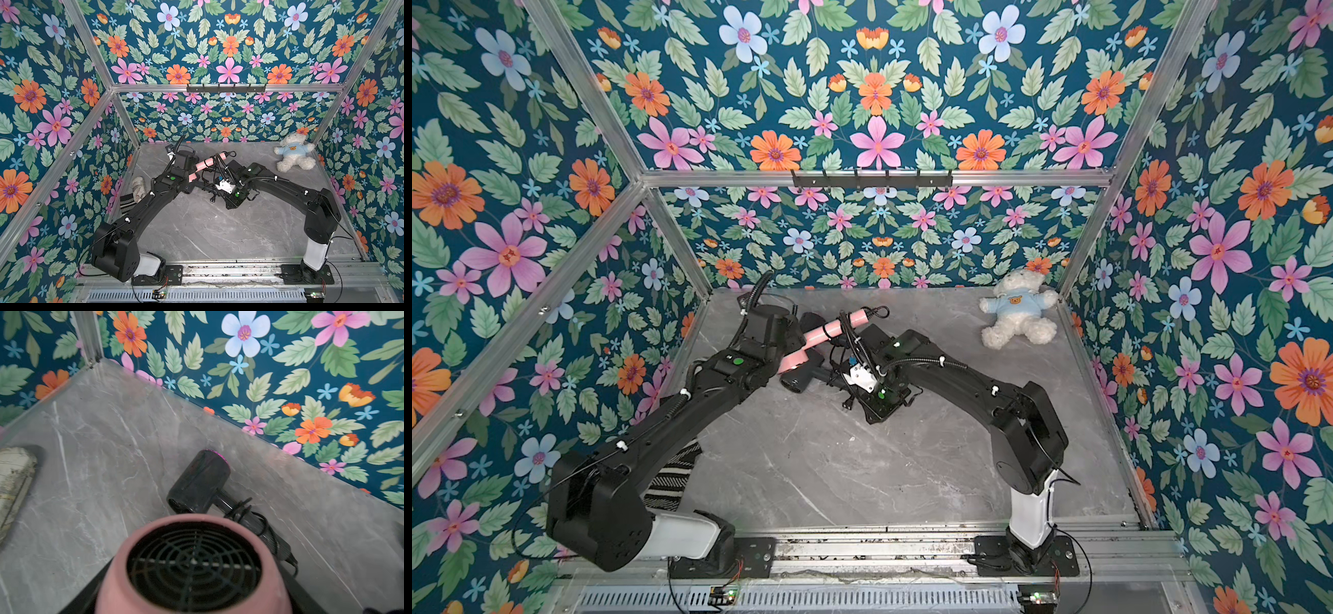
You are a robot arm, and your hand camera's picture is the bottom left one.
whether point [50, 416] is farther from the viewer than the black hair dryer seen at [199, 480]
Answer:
yes
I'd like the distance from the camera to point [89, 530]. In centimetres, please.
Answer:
Point [89, 530] sits about 26.2 cm away.
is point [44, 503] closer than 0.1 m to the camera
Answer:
no
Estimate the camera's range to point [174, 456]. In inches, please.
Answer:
14.4 in.
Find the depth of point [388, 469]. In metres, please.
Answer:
0.439 m from the camera.
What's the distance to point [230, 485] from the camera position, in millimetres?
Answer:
Roughly 374 mm from the viewpoint.
